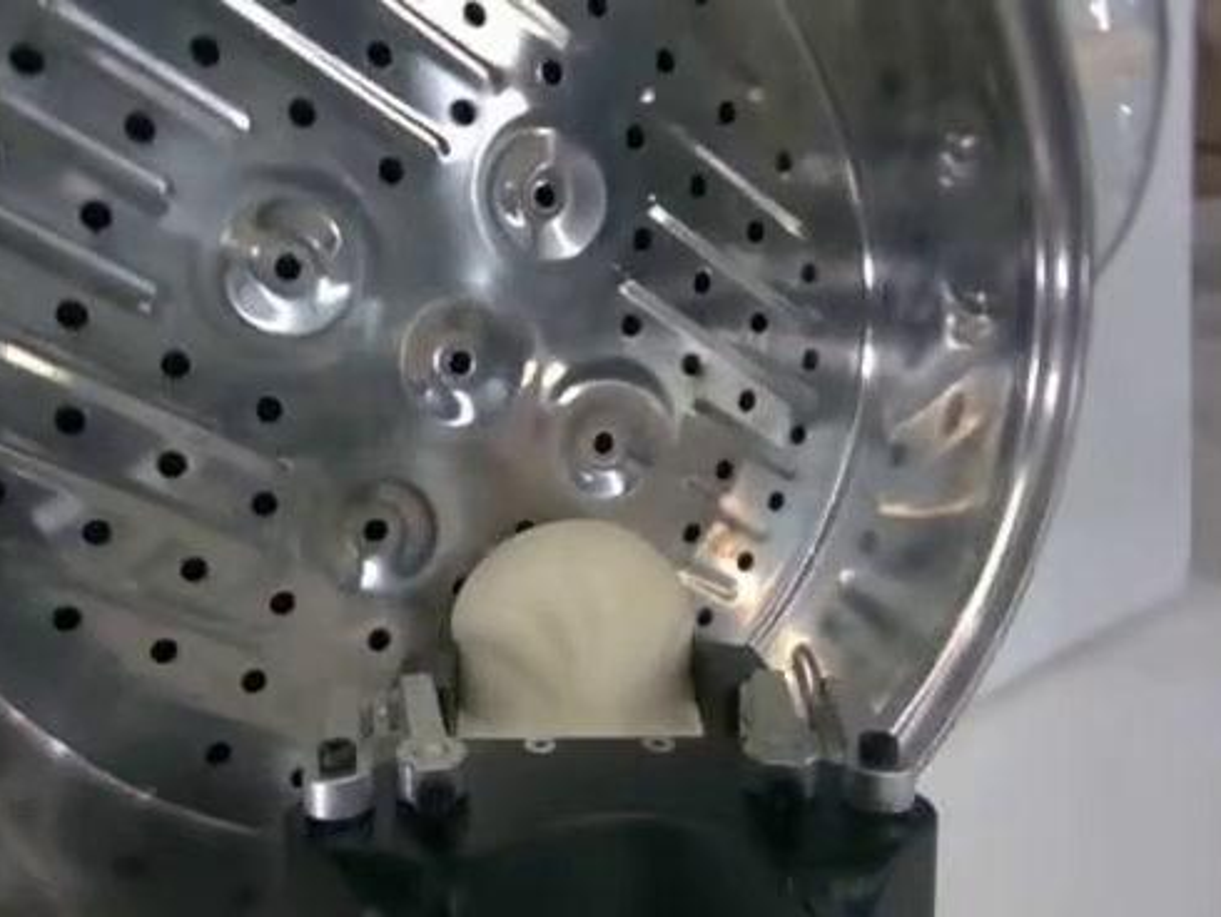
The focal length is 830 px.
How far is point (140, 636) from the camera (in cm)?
20.6
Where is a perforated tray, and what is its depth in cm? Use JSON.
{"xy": [362, 350], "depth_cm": 21.4}
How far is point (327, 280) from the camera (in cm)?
20.7
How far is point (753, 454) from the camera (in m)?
0.264
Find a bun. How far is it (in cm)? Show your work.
Position in the image: (574, 636)
Opposite edges: (454, 637), (693, 625)
Span in the image = sqrt((693 - 454)^2 + (637 - 625)^2) = 239 px
Physical span: about 6.6 cm
Depth = focal length * physical span / span in the image = 830 * 6.6 / 239 = 22.9 cm
